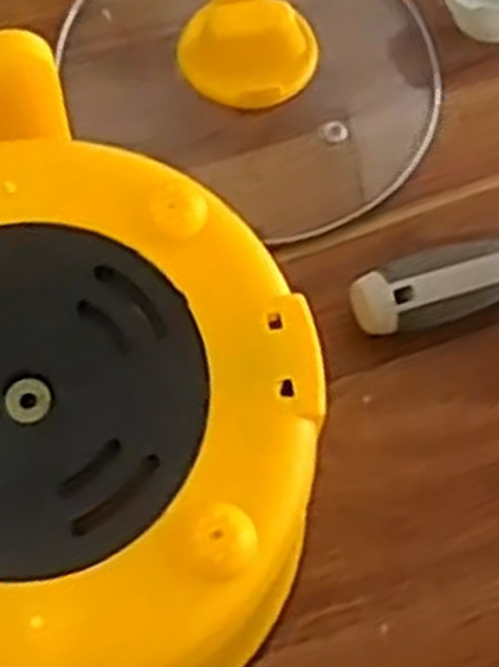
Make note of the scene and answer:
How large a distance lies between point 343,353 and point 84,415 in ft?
0.49

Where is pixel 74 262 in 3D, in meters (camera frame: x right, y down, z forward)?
(-0.049, -0.020, 0.308)

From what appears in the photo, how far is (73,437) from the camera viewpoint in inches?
11.61

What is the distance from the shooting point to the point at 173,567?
0.901 feet

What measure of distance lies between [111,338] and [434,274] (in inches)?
5.98

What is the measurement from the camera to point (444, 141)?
457 millimetres

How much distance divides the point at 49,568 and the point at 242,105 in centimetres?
22.4

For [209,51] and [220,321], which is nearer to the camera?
[220,321]

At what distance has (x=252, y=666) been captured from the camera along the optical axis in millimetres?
386

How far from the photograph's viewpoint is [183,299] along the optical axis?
0.30 meters

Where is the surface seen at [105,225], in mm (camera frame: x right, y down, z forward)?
(-41, -30, 310)

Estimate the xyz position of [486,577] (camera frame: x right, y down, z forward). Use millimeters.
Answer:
(82, 84, 403)

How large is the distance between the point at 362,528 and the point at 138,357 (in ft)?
0.45

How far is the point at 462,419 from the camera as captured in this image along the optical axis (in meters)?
0.42

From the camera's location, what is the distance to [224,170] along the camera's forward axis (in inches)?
17.63

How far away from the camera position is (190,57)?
17.31 inches

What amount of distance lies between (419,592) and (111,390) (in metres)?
0.16

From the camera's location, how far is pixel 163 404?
29.7 centimetres

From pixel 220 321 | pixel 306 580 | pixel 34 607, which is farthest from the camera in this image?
pixel 306 580

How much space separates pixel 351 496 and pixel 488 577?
5.4 centimetres

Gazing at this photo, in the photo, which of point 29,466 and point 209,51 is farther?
point 209,51

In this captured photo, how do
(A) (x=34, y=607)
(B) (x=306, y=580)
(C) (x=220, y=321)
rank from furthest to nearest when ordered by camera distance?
(B) (x=306, y=580) → (C) (x=220, y=321) → (A) (x=34, y=607)

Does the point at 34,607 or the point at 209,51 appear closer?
the point at 34,607
